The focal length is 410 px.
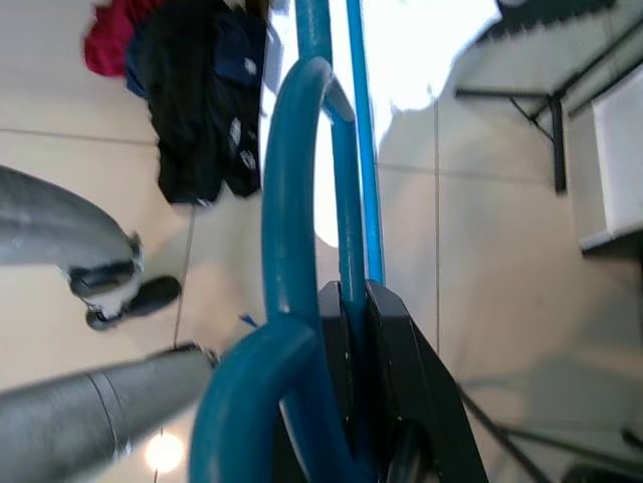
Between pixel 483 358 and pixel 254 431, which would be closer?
pixel 254 431

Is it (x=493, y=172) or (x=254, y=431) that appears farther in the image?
(x=493, y=172)

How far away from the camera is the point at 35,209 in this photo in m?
0.380

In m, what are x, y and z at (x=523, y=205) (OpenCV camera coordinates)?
(0.483, -0.069, 0.962)

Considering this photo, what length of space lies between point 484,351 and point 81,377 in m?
0.777

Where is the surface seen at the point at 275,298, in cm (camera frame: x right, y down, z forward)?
(-0.6, 0.9, 5.7)

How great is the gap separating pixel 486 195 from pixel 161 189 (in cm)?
74.8

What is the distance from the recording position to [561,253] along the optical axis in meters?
0.932

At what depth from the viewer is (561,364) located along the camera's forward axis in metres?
0.863

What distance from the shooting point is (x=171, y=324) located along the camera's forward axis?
32.99 inches

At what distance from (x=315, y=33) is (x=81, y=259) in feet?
1.554

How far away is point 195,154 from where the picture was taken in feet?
2.852

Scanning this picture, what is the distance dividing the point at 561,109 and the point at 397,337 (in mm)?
1155

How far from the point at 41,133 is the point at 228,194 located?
0.434 meters

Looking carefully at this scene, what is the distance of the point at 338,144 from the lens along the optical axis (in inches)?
4.07

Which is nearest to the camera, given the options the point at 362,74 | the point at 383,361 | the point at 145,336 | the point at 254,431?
the point at 254,431

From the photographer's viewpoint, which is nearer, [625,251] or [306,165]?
[306,165]

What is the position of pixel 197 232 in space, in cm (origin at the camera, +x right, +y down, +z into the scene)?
(-27.2, -0.4, 89.2)

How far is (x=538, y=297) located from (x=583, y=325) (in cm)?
11.2

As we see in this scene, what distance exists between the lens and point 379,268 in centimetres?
13.3

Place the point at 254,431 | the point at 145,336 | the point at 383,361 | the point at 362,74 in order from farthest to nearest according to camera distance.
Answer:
the point at 145,336 > the point at 362,74 > the point at 383,361 > the point at 254,431

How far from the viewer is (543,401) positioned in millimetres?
844

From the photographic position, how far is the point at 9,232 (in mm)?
363
